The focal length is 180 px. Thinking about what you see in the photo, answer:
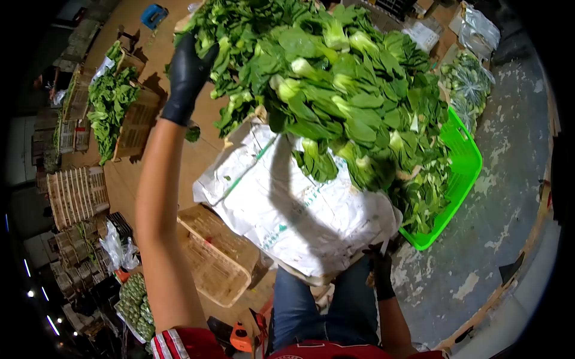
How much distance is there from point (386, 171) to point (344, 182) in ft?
0.531

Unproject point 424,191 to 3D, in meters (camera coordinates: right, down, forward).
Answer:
(0.708, 0.060, 0.738)

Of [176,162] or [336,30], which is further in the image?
[336,30]

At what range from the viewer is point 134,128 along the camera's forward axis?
3.668 feet

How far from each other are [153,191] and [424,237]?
1102 millimetres

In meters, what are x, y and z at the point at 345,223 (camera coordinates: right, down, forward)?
(0.226, 0.164, 0.651)

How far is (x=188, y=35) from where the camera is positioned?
0.187 metres

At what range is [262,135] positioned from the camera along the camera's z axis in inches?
25.88

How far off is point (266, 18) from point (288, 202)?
71.0 cm

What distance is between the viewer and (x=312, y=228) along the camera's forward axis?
2.234ft

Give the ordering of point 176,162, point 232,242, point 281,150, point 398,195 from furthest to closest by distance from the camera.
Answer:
point 232,242 → point 398,195 → point 281,150 → point 176,162

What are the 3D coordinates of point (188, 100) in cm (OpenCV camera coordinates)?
(-14.2, -11.7, 22.7)

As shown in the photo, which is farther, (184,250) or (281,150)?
(184,250)

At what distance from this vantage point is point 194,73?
211mm

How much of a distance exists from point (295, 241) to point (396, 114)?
57.5 centimetres

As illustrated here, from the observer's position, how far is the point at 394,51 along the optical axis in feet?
1.418

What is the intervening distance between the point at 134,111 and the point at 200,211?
3.221 ft

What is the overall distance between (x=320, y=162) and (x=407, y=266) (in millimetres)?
899

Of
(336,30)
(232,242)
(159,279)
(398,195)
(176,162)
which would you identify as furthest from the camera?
(232,242)

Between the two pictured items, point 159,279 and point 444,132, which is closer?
point 159,279

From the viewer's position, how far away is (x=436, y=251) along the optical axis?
0.698 m

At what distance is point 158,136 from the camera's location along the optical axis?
0.684 feet

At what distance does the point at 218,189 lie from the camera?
0.715 metres
